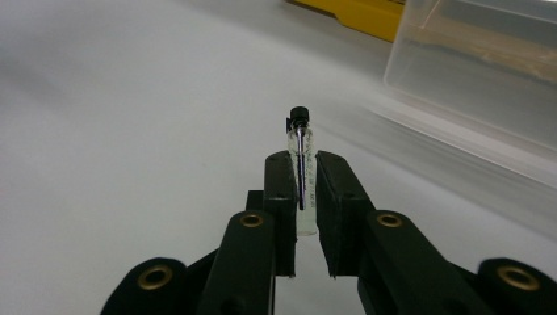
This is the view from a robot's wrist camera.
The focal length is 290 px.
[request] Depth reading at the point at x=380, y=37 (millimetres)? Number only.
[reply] 234
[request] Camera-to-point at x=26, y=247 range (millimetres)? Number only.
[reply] 165
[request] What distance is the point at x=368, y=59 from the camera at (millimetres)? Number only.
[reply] 224
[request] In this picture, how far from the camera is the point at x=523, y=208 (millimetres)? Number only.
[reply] 153
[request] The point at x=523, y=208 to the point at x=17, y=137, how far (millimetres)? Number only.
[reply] 335
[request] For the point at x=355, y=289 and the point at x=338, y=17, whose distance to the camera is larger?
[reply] point at x=338, y=17
